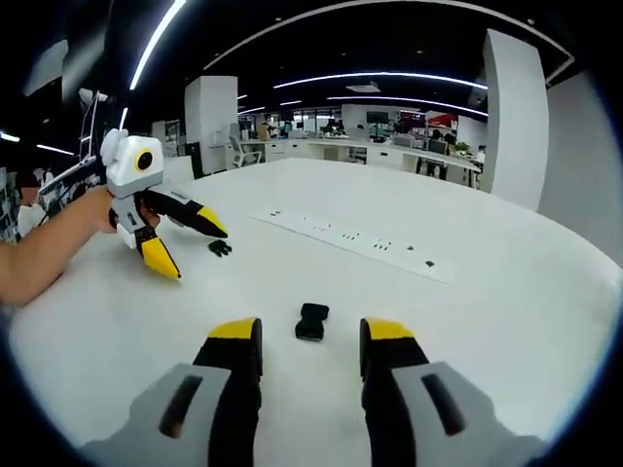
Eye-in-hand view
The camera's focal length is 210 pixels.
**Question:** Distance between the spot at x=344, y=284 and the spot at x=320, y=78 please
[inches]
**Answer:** 210.3 inches.

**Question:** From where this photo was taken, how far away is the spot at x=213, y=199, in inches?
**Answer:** 16.1 inches.

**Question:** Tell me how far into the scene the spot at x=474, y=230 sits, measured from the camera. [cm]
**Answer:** 27.1 centimeters.

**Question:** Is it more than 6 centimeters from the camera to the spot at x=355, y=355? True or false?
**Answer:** True.

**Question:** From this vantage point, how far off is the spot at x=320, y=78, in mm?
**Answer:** 3937 millimeters.

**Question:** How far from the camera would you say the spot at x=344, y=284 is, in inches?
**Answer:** 7.1 inches.

